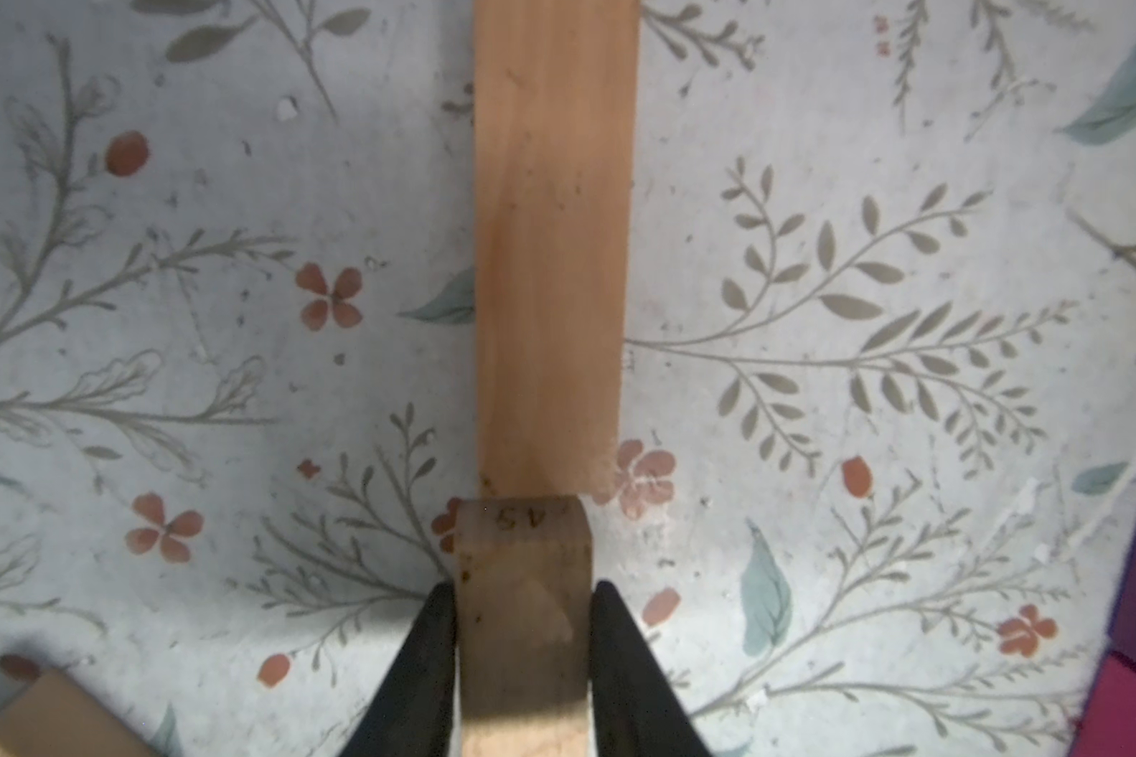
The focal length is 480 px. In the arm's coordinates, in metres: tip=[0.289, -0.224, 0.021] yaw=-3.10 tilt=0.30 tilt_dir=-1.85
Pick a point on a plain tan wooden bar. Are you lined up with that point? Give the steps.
Plain tan wooden bar: at (545, 626)
Where the gripper would land: (519, 606)
Offset right in the picture ≈ 0.003 m
Offset up in the picture ≈ 0.008 m (measured parallel to the ground, though from here the point appears below the landing spot)
Picture right, in the arm's axes = (cos(yaw), sin(yaw)) = (cos(-3.10), sin(-3.10)) = (-0.999, -0.042)
Picture up, in the arm's axes = (-sin(yaw), cos(yaw)) = (0.042, -0.999)
Move = offset right * picture right + offset up * picture up = 0.003 * (-0.999, -0.042) + 0.008 * (0.042, -0.999) = (-0.003, -0.008) m
Goal = tip + move = (0.289, -0.224) + (-0.003, -0.008) = (0.286, -0.232) m
Distance to move = sqrt((-0.003)^2 + (-0.008)^2) = 0.009 m
Lined up (within 0.02 m)? 0.009 < 0.02, so yes
